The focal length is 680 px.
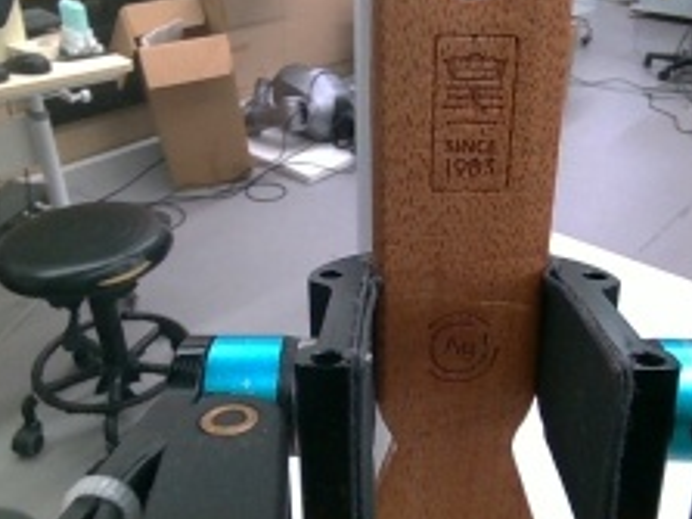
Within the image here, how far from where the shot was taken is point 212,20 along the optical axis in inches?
104.26

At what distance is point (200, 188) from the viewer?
251.1cm

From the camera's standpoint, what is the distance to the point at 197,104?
2.370 meters

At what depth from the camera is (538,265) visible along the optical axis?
94 mm

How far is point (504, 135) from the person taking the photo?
0.299ft

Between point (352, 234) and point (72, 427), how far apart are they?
3.425 feet

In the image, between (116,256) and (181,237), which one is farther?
(181,237)

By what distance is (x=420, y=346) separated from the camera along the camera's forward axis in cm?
9.7

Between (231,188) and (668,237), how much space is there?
1532 mm

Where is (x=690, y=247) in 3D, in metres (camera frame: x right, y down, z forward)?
(1.110, -0.040, 2.095)

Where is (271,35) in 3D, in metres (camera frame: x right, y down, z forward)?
(-0.327, -1.001, 3.080)

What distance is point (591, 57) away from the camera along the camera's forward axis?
160.00 inches

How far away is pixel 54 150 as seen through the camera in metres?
1.872

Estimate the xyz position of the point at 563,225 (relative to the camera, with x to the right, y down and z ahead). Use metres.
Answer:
(0.738, -0.115, 2.242)

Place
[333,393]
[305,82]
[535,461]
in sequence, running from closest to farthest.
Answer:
[333,393]
[535,461]
[305,82]

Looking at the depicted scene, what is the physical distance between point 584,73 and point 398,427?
4.058 m

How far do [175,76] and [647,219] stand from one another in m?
1.633

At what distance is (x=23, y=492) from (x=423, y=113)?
1475mm

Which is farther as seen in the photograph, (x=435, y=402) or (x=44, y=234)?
(x=44, y=234)

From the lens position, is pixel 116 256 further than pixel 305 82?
No

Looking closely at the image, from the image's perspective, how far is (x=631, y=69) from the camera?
384.5 centimetres

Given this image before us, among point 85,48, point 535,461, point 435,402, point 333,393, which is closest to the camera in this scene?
point 333,393

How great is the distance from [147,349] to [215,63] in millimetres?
1045
